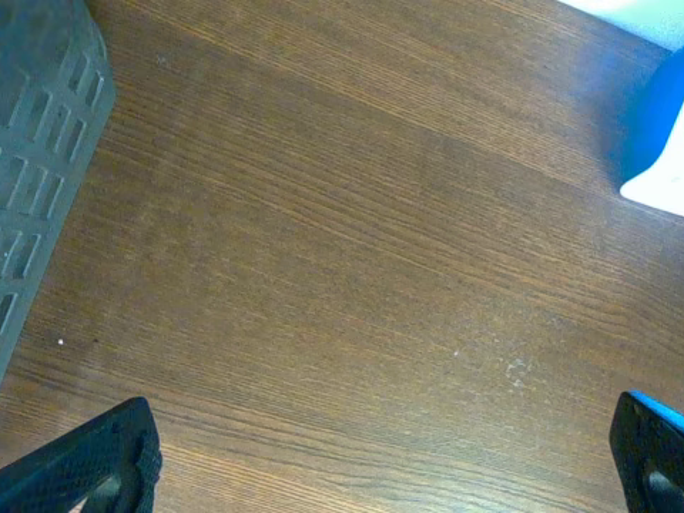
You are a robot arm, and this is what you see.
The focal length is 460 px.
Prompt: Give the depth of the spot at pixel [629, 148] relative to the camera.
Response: About 14.3 inches.

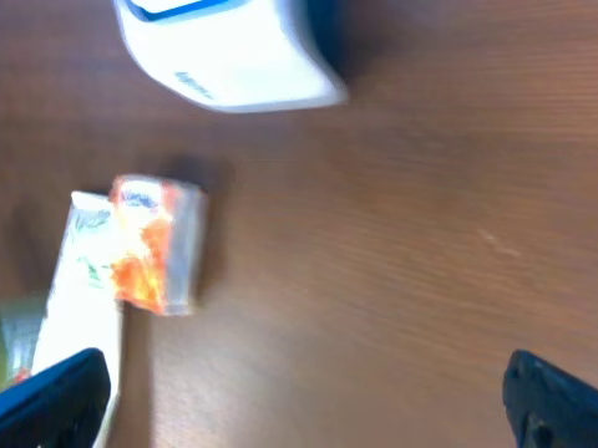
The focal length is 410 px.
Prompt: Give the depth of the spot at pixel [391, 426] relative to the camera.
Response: About 7.5 inches.

